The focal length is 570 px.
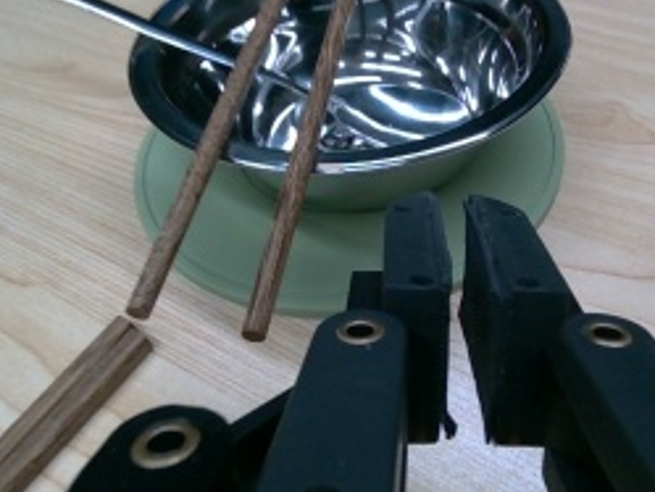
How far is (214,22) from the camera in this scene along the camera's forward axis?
212mm

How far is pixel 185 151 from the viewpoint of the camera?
0.226 metres

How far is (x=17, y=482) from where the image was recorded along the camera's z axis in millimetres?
154

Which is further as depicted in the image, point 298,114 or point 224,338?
point 298,114

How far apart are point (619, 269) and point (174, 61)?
15.6 cm

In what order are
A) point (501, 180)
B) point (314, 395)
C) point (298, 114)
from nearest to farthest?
point (314, 395)
point (501, 180)
point (298, 114)

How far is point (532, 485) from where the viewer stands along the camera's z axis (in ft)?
0.438

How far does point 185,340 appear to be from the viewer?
0.578 ft

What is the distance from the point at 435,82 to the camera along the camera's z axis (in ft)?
0.696

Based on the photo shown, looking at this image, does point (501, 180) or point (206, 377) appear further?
point (501, 180)

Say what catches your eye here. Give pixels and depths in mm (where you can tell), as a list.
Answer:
- green mat (506, 190)
- steel bowl (356, 56): 229 mm

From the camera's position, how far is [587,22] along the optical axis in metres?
0.256

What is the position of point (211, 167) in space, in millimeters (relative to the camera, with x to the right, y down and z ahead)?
(-27, -19, 142)

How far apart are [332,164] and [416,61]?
0.328 feet

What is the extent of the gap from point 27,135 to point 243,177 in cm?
10.6

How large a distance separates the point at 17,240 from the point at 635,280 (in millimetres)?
207

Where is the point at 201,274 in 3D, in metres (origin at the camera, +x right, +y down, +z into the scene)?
(-0.039, 0.009, 0.187)

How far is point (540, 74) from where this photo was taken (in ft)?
0.497
